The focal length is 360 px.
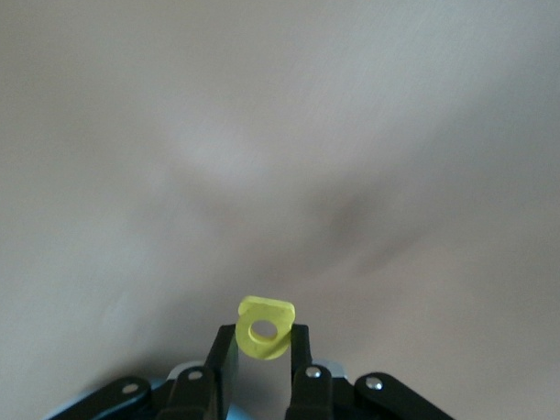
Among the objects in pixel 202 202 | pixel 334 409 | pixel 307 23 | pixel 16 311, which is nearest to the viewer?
pixel 334 409

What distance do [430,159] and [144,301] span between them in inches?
7.76

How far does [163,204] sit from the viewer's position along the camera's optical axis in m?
0.218

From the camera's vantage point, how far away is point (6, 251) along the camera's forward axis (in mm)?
231

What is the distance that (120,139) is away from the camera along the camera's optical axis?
0.696 ft

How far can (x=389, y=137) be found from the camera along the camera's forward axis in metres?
0.201

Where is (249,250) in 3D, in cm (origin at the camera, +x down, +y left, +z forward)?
(2.5, 1.9, 21.9)

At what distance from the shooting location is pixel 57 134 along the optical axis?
0.214 metres

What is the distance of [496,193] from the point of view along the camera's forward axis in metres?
0.202

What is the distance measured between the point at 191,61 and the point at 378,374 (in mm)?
182

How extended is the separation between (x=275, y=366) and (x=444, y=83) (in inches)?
7.88

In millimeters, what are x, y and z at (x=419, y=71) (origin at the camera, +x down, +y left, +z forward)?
(-76, -77, 193)

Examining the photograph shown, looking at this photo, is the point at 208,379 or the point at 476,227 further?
the point at 476,227

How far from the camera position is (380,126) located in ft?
0.656

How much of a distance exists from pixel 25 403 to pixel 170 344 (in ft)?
0.389

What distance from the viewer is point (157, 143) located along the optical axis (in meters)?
0.211

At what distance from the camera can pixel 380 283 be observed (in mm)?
217

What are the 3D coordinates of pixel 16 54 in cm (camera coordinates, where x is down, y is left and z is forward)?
(-9.0, 15.3, 20.7)

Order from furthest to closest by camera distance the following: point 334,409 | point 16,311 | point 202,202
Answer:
1. point 16,311
2. point 202,202
3. point 334,409

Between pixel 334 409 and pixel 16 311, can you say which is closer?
pixel 334 409

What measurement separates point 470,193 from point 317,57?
11.7 centimetres

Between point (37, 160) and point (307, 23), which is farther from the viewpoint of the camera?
point (37, 160)

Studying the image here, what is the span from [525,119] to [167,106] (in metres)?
0.203
